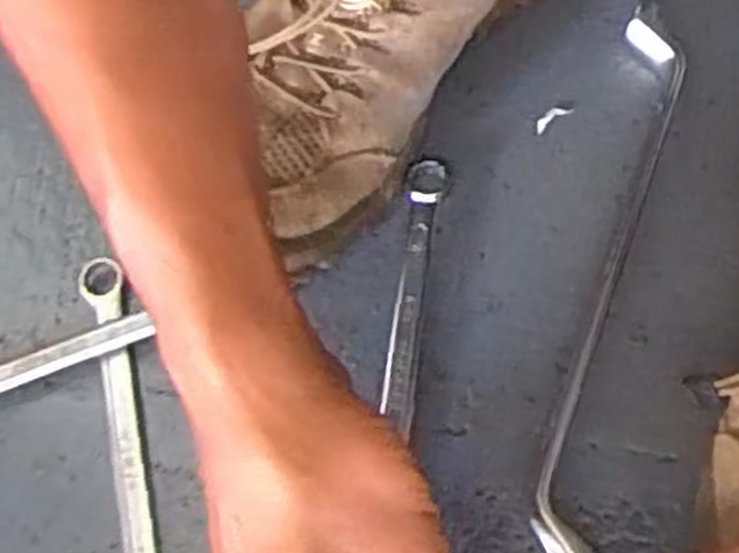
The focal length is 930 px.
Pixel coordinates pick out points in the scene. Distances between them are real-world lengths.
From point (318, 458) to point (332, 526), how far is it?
20 mm

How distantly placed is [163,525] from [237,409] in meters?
0.144

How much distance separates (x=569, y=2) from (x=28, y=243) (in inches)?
11.79

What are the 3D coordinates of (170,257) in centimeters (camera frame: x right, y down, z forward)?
(-5.7, -0.7, 28.5)

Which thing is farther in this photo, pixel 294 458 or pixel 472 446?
pixel 472 446

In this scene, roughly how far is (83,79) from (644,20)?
287mm

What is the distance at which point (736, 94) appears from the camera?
1.477ft

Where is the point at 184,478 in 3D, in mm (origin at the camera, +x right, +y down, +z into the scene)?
(-76, 83, 420)

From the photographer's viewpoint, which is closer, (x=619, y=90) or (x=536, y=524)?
(x=536, y=524)

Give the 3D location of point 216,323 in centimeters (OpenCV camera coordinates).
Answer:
(-4.4, 1.3, 28.8)

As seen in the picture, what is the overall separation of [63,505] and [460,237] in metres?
0.203

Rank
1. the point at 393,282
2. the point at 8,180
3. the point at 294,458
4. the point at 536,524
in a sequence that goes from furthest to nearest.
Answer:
1. the point at 8,180
2. the point at 393,282
3. the point at 536,524
4. the point at 294,458

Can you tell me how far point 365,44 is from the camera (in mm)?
406

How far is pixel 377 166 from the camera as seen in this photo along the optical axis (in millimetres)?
422

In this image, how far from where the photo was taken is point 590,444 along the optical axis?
1.315 feet

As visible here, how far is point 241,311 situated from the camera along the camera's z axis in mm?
291

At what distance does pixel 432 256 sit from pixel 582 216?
0.075 meters

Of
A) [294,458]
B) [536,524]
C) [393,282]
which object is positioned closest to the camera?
[294,458]

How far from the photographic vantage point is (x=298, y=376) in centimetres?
29.5

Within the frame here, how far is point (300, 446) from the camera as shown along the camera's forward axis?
29.0cm

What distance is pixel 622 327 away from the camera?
41.7 centimetres

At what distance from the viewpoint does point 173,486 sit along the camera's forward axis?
1.372 feet

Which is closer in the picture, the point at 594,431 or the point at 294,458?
the point at 294,458
